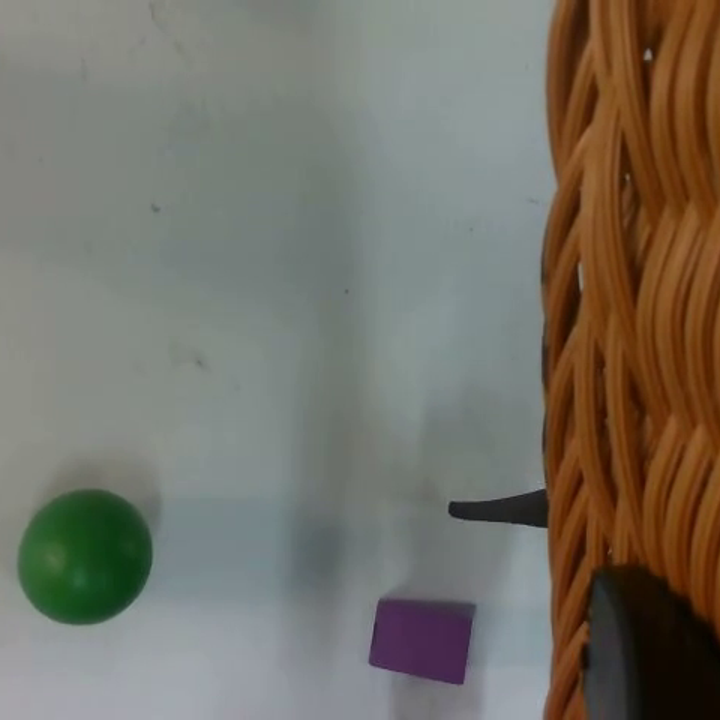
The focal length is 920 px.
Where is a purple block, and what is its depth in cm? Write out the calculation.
Location: (420, 638)
Edge pixels: (415, 675), (426, 602)
Size in the image = sqrt((426 - 415)^2 + (675 - 602)^2) = 74 px
Physical size: about 3.2 cm
Distance = focal length * physical size / size in the image = 920 * 3.2 / 74 = 39.8 cm
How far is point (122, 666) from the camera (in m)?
0.338
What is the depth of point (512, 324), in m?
0.438
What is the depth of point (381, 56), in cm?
39.5
